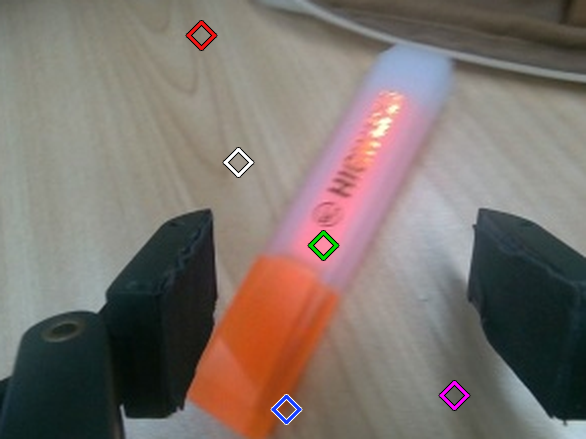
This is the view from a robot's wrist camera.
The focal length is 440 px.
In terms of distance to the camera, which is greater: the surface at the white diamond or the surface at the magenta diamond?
The surface at the white diamond

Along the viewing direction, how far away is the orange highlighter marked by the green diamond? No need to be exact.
Approximately 11 centimeters

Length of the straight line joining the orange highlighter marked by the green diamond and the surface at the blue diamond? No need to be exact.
Approximately 4 centimeters

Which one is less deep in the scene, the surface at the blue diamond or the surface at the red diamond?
The surface at the blue diamond

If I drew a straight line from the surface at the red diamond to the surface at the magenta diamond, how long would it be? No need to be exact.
Approximately 16 centimeters

